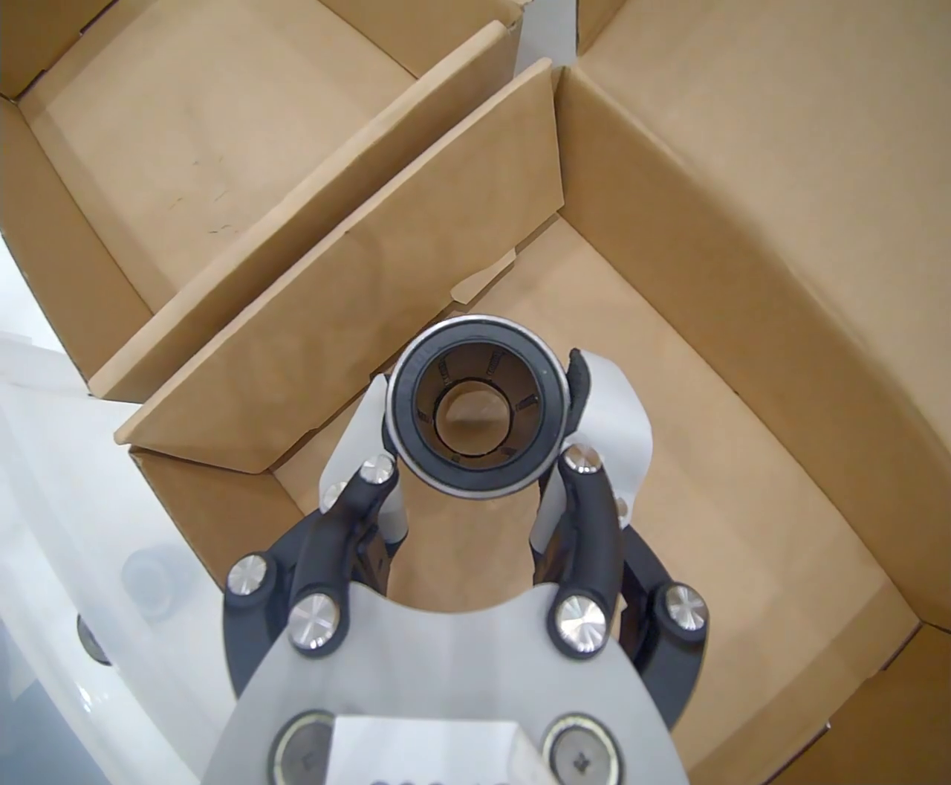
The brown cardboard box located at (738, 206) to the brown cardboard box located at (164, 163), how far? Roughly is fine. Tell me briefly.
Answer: They're about 29 cm apart.
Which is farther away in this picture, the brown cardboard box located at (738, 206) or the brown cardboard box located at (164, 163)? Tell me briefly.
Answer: It would be the brown cardboard box located at (164, 163).
